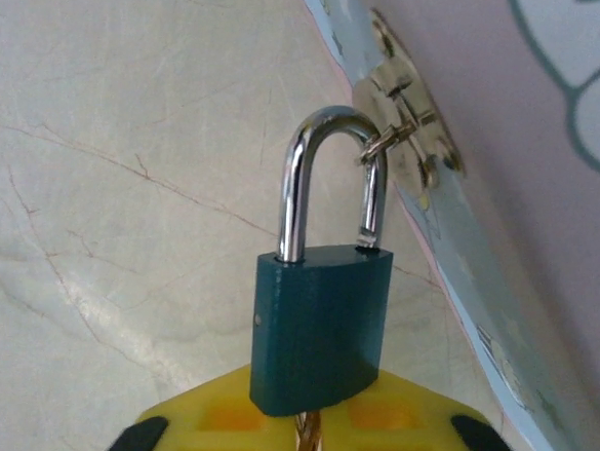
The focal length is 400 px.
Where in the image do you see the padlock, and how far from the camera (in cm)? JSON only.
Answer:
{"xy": [322, 329], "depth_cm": 6.6}

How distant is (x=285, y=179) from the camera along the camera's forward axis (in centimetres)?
6.8

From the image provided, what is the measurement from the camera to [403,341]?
0.11 m

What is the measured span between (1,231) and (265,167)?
8.6 centimetres

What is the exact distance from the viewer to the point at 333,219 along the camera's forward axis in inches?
4.44

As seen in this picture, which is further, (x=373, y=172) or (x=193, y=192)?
(x=193, y=192)

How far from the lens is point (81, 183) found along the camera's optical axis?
122 mm

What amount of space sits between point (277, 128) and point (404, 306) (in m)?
0.06

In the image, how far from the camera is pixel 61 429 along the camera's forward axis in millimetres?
122

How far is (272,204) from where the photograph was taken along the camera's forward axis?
0.12 metres

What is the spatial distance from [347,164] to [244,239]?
0.118ft

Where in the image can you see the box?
(553, 180)

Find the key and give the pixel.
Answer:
(314, 450)

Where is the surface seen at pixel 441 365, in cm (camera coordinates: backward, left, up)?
(-10.9, -3.8, -3.8)

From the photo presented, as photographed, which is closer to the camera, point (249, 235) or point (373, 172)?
point (373, 172)

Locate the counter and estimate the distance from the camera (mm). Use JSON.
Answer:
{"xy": [113, 180], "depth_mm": 121}

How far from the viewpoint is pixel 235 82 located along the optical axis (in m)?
0.12

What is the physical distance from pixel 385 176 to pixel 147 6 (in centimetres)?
9.4

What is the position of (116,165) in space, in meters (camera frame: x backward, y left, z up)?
(-0.121, 0.055, 0.018)

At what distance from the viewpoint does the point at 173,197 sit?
0.12 meters

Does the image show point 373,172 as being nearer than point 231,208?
Yes
